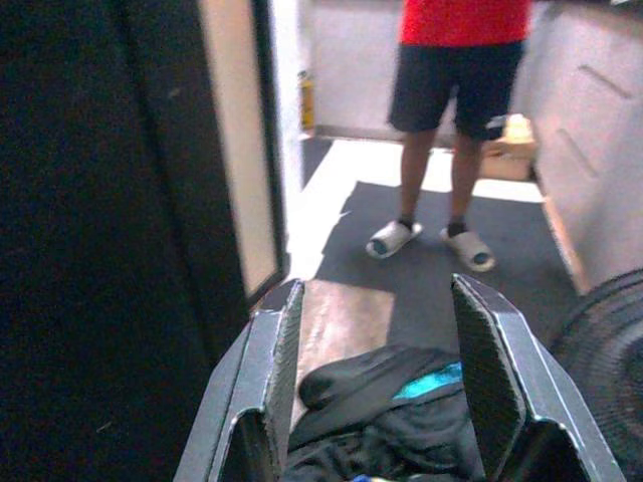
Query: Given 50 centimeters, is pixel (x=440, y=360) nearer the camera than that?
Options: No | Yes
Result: Yes
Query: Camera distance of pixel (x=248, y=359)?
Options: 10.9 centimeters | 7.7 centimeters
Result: 7.7 centimeters
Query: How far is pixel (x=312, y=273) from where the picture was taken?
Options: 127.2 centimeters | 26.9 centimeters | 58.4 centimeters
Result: 127.2 centimeters
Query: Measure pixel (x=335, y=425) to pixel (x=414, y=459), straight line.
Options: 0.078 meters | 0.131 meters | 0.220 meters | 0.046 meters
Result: 0.078 meters
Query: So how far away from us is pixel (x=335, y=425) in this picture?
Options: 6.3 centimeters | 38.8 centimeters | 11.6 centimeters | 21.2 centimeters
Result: 38.8 centimeters
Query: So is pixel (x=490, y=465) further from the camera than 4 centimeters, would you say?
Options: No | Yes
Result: Yes
